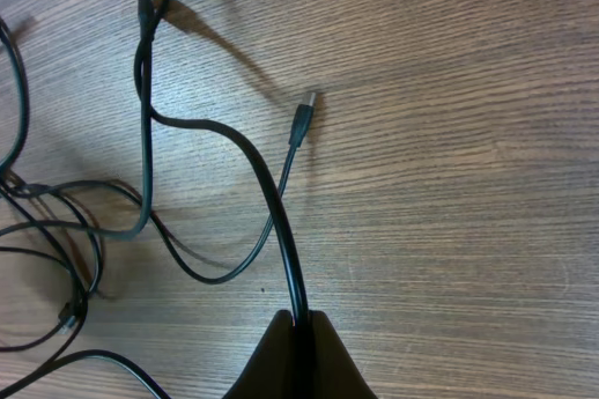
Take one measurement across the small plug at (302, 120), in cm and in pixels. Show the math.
Actual span: about 2.8 cm
Opposite edges: (295, 146), (310, 92)
Span in pixels = sqrt((310 - 295)^2 + (146 - 92)^2) = 56 px
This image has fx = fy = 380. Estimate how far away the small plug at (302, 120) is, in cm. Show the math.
Depth = focal length * actual span / span in pixels = 380 * 2.8 / 56 = 19.0 cm
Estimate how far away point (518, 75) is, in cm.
15.9
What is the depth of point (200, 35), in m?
0.20
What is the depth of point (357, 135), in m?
0.19
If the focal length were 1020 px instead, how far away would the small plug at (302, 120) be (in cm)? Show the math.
Depth = focal length * actual span / span in pixels = 1020 * 2.8 / 56 = 51.0 cm
